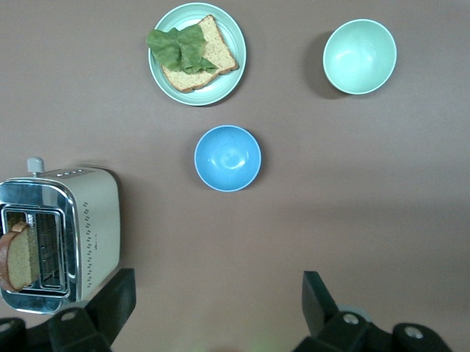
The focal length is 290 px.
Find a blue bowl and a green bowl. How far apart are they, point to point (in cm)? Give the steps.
Blue bowl: at (228, 154), depth ≈ 61.4 cm
Green bowl: at (360, 54), depth ≈ 56.6 cm
Gap in the image plane ≈ 33.1 cm
Depth gap = 61.4 - 56.6 = 4.8 cm
Straight-line distance = √(gap in the image plane² + depth gap²) = √(33.1² + 4.8²) = 33.4 cm
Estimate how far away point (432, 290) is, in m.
0.647
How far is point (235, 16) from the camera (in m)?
0.580
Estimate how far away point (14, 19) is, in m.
0.603
